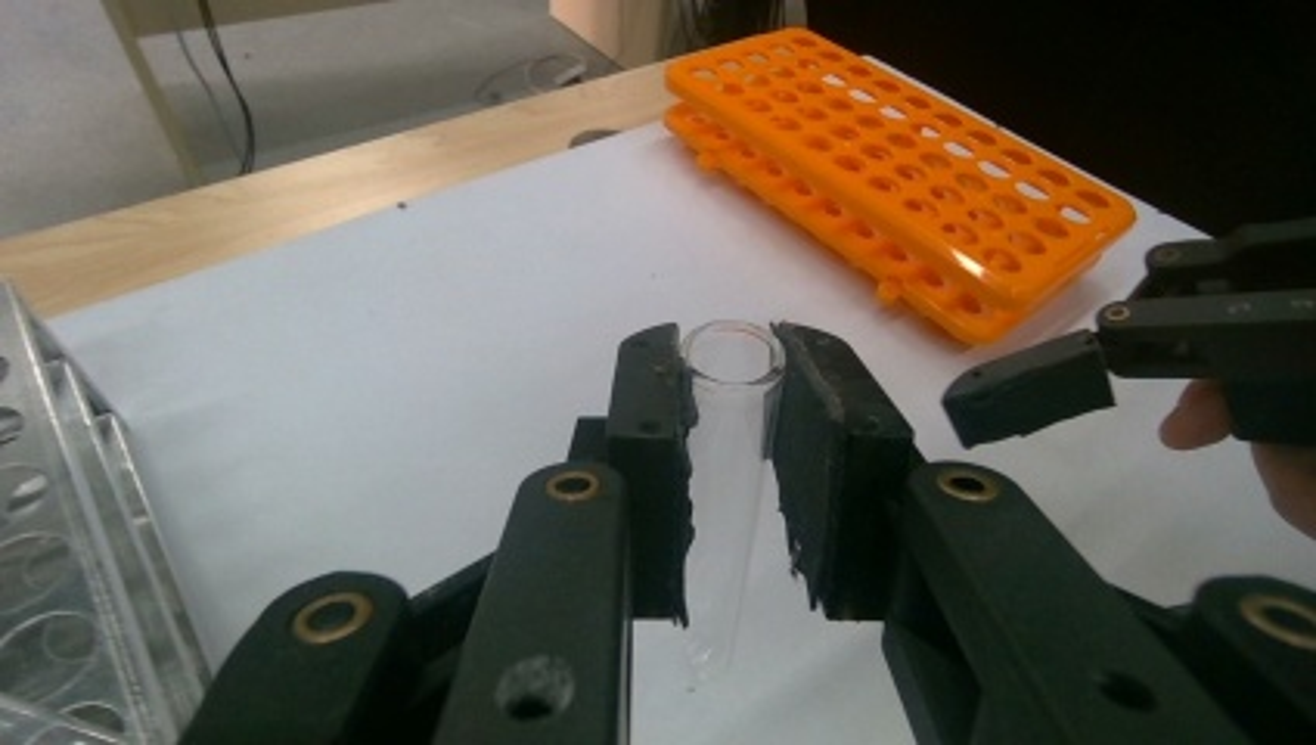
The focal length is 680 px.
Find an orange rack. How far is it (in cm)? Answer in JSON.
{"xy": [948, 209], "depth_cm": 32.0}
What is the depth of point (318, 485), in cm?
25.0
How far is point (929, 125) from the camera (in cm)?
37.3
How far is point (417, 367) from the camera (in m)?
0.291
